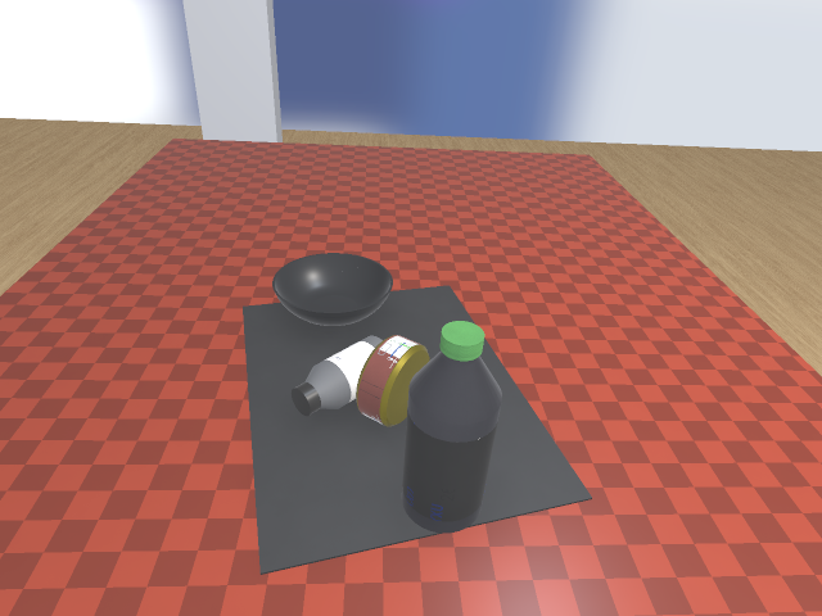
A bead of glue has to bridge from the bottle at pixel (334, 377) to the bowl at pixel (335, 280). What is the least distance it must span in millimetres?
46mm
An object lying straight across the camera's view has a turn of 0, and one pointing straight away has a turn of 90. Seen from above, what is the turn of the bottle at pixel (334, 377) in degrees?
47 deg
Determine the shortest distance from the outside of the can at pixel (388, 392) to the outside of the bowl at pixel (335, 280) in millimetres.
93mm
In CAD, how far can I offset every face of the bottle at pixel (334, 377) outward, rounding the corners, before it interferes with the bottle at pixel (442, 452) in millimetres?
97mm
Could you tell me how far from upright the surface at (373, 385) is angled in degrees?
28 deg
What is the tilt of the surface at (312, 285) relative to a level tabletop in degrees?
40 deg
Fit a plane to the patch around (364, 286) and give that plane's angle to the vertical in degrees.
48 deg
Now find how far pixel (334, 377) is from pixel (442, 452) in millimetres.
169mm
